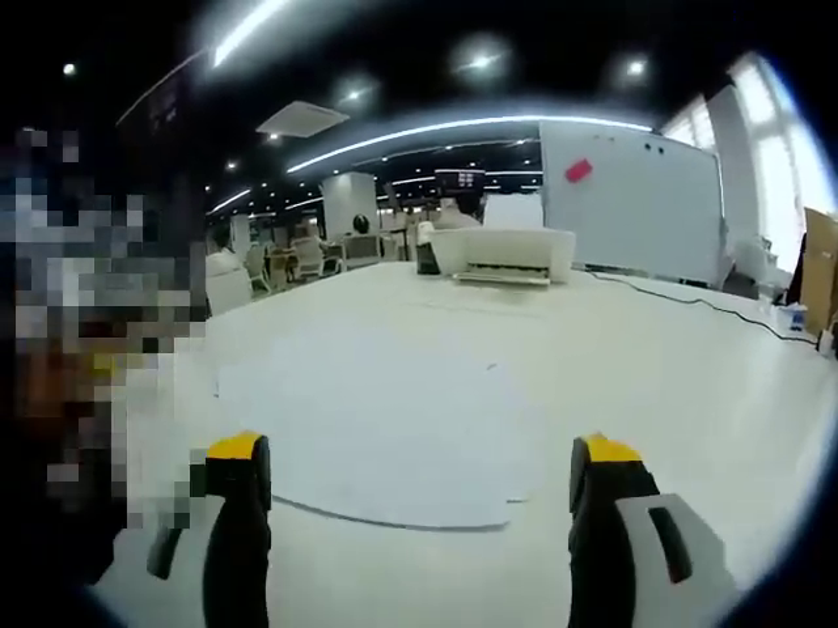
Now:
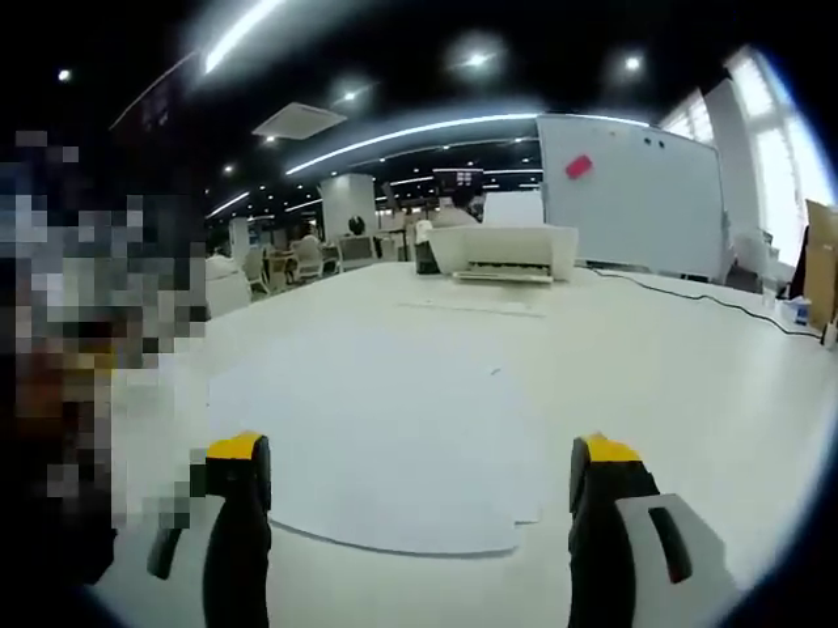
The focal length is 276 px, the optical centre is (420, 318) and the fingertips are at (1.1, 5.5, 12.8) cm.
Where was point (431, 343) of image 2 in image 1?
[431, 341]
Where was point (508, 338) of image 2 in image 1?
[505, 337]
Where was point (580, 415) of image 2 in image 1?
[579, 415]
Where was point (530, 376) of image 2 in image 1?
[525, 372]
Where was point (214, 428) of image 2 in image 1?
[215, 425]
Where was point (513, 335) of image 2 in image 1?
[511, 335]
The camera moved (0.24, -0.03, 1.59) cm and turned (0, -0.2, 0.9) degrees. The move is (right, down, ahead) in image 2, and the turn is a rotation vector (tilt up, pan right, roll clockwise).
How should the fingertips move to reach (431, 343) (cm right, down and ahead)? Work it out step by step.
Match in image 1: (431, 341)
Lens distortion: small
Without the rotation = (431, 341) rotated by (0, 0.2, -0.9) degrees = (432, 341)
Parallax in y = 341 - 343 = -2 px, too small to triangulate
Depth ≈ 36.5 cm
Right of the camera = (x - centre x) · depth / focal length = (431 - 420) · 36.5 / 276 = 1.5 cm
Down from the camera = (y - centre y) · depth / focal length = (343 - 318) · 36.5 / 276 = 3.3 cm
From the fingertips = (right, down, depth) - fingertips = (1.5, 3.3, 36.5) - (1.1, 5.5, 12.8) = (0.4, -2.2, 23.7) cm
Would closing now pinch that exact spot? no
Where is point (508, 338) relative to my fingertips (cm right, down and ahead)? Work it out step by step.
Match in image 1: (505, 337)
Lens distortion: small
Without the rotation = (505, 337) rotated by (0, 0.2, -0.9) degrees = (506, 336)
Parallax in x = 506 - 508 = -2 px, too small to triangulate
Depth ≈ 36.0 cm
Right of the camera ≈ 12.0 cm
Down from the camera ≈ 2.7 cm
From the fingertips = (right, down, depth) - fingertips = (12.0, 2.7, 36.0) - (1.1, 5.5, 12.8) = (10.9, -2.8, 23.2) cm
Would closing now pinch that exact spot? no
